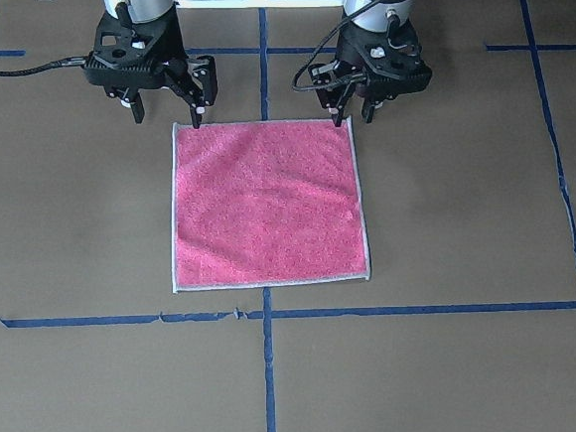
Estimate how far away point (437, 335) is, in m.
0.84
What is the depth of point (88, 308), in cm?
82.9
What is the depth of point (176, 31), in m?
0.78
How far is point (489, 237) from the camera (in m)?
0.89
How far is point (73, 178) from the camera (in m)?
0.90
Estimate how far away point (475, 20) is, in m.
1.03
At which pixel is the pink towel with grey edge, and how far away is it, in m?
(257, 203), 0.888 m
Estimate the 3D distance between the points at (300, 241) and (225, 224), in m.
0.10
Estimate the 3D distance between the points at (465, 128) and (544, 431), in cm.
41.6
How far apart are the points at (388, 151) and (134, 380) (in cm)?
44.3
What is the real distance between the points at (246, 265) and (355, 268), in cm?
13.5
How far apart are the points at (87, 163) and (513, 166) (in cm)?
57.4
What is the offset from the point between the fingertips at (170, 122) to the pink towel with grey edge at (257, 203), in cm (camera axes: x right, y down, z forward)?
11.6, 10.6, -1.4
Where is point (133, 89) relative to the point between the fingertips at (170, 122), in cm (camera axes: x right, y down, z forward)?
-3.2, -3.0, -6.3
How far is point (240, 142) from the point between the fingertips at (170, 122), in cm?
9.6
